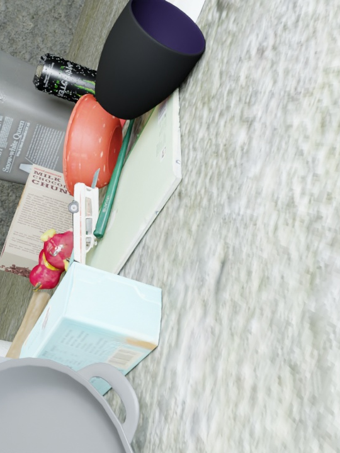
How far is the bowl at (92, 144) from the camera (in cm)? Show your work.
Edge pixels: (93, 95), (70, 194)
Physical size parallel to the image plane ≈ 12.7 cm
Size in pixels = √((93 − 70)² + (194 − 95)²) = 102 px
Focal length ≈ 580 px
Distance from the camera = focal length × physical size ÷ size in pixels = 580 × 12.7 ÷ 102 = 72.2 cm
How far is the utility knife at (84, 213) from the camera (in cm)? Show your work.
Edge pixels: (98, 168), (66, 270)
Physical size parallel to the image plane ≈ 13.4 cm
Size in pixels = √((98 − 66)² + (270 − 168)²) = 107 px
Distance from the camera = focal length × physical size ÷ size in pixels = 580 × 13.4 ÷ 107 = 72.6 cm
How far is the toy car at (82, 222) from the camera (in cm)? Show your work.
Edge pixels: (85, 184), (80, 263)
Physical size parallel to the image plane ≈ 9.2 cm
Size in pixels = √((85 − 80)² + (263 − 184)²) = 79 px
Distance from the camera = focal length × physical size ÷ size in pixels = 580 × 9.2 ÷ 79 = 67.5 cm
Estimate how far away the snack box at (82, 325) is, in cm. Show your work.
Edge pixels: (44, 308), (158, 343)
Physical size parallel to the image plane ≈ 10.0 cm
Size in pixels = √((158 − 44)² + (343 − 308)²) = 119 px
Distance from the camera = focal length × physical size ÷ size in pixels = 580 × 10.0 ÷ 119 = 48.7 cm
